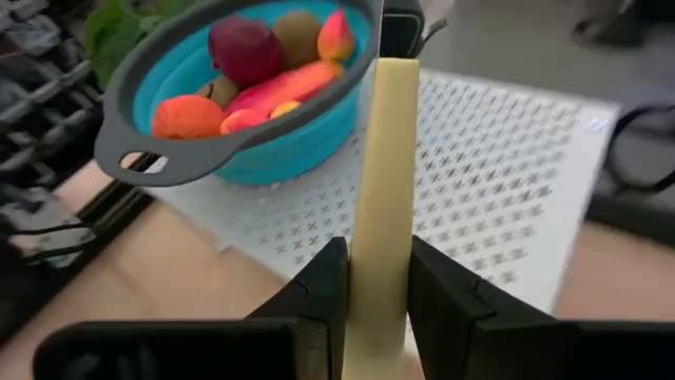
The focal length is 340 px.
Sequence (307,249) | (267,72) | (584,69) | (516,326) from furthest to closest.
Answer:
(584,69), (267,72), (307,249), (516,326)

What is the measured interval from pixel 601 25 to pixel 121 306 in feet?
8.06

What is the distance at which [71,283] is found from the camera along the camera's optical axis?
416 millimetres

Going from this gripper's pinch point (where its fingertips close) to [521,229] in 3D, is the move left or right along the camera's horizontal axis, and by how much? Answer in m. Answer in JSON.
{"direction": "right", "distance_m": 0.097}

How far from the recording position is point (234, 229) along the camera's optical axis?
0.24 metres

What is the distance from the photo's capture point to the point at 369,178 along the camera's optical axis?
0.09 metres

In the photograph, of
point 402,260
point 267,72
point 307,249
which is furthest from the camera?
point 267,72

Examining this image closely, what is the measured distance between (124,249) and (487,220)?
0.43m

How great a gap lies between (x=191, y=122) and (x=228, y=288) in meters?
0.23

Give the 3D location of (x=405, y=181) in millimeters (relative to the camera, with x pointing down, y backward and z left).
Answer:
(-3, -94, -18)

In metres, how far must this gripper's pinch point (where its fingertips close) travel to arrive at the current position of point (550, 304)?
0.12

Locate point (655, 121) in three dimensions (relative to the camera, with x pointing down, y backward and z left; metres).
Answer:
(-0.268, -1.284, -1.208)

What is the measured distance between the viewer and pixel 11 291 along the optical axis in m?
0.38

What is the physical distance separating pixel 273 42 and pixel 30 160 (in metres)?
1.89

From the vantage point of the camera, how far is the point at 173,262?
0.41m

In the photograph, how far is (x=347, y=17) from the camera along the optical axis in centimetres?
26.6

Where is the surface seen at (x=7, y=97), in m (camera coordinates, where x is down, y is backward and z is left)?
(-0.415, -1.480, 1.456)

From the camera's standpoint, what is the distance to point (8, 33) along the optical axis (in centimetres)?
141.3

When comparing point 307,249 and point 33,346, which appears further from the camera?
point 33,346

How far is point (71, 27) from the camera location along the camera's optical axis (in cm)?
161.0

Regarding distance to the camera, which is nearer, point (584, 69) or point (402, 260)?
point (402, 260)

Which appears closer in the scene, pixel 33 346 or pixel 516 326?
pixel 516 326

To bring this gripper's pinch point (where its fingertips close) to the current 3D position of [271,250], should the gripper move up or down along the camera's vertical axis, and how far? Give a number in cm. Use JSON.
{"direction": "down", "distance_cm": 2.0}

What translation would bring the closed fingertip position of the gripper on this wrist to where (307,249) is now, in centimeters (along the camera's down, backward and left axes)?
(1.9, -11.2, 3.1)

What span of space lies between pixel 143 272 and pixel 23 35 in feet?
5.63

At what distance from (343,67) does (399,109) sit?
0.585ft

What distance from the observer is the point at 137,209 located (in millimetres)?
462
